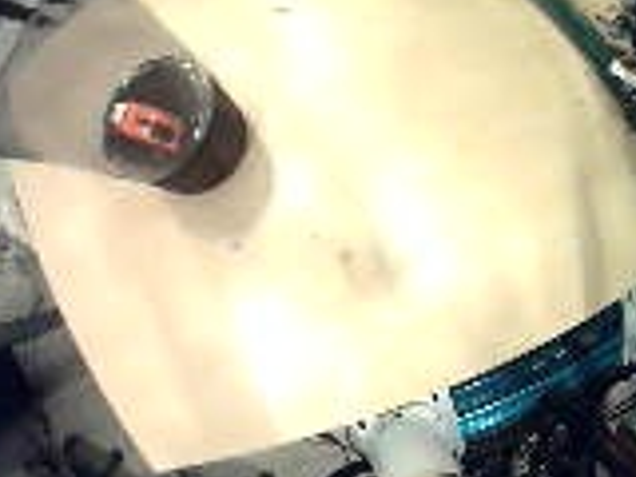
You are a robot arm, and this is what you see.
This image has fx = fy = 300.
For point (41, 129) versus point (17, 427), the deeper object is point (17, 427).
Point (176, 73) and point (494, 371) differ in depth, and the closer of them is point (176, 73).
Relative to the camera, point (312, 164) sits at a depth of 31.2 cm.
